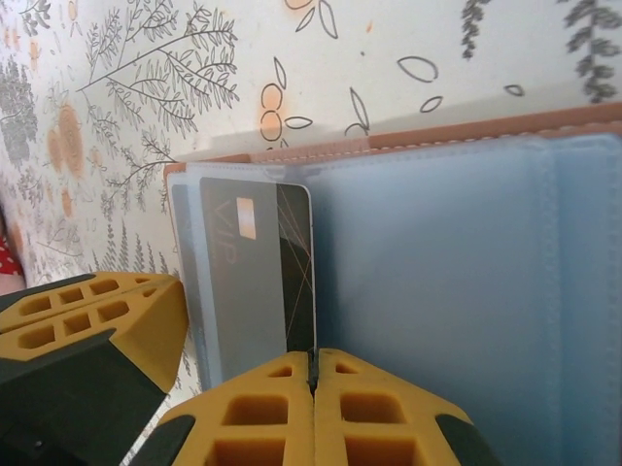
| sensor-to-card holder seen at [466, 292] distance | 76 millimetres |
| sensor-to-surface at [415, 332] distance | 86 millimetres |
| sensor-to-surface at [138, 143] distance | 178 millimetres |
